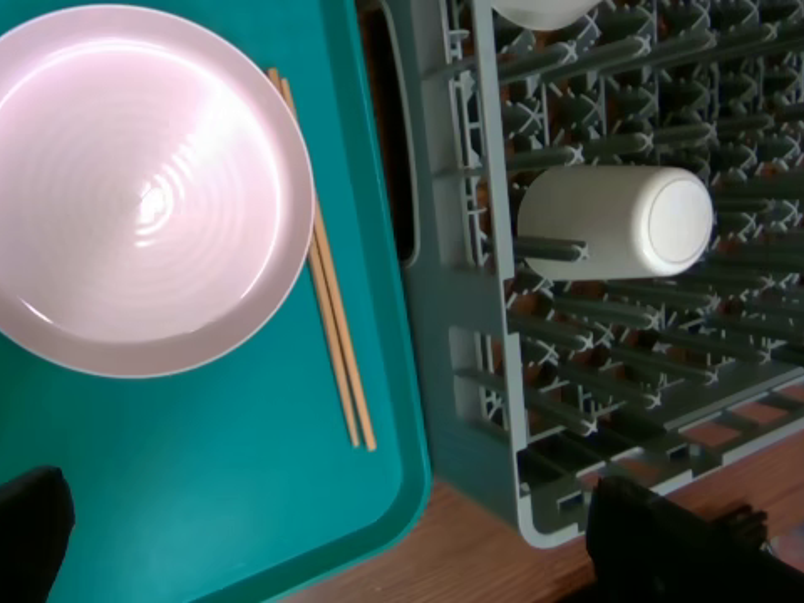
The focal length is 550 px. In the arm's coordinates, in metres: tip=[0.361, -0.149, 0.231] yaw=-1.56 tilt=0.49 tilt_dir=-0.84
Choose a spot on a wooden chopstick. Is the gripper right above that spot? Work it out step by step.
Wooden chopstick: at (327, 290)
Going straight down, the gripper lands at: (179, 308)
Offset right in the picture ≈ 0.089 m
Offset up in the picture ≈ 0.007 m
Picture right, in the arm's axes = (cos(yaw), sin(yaw)) = (cos(-1.56), sin(-1.56)) = (0.011, -1.000)
Picture up, in the arm's axes = (-sin(yaw), cos(yaw)) = (1.000, 0.011)
Move = offset right * picture right + offset up * picture up = 0.089 * (0.011, -1.000) + 0.007 * (1.000, 0.011) = (0.008, -0.089) m
Goal = tip + move = (0.361, -0.149) + (0.008, -0.089) = (0.369, -0.238) m
Distance to move = sqrt(0.008^2 + (-0.089)^2) = 0.089 m
Lined up (within 0.02 m)? 0.089 >= 0.02, so no
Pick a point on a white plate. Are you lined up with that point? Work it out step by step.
White plate: at (119, 176)
Going straight down, the gripper lands at: (179, 308)
Offset right in the picture ≈ -0.029 m
Offset up in the picture ≈ 0.071 m
Picture right, in the arm's axes = (cos(yaw), sin(yaw)) = (cos(-1.56), sin(-1.56)) = (0.011, -1.000)
Picture up, in the arm's axes = (-sin(yaw), cos(yaw)) = (1.000, 0.011)
Move = offset right * picture right + offset up * picture up = -0.029 * (0.011, -1.000) + 0.071 * (1.000, 0.011) = (0.071, 0.030) m
Goal = tip + move = (0.361, -0.149) + (0.071, 0.030) = (0.432, -0.119) m
Distance to move = sqrt(0.071^2 + 0.030^2) = 0.077 m
Lined up (within 0.02 m)? 0.077 >= 0.02, so no
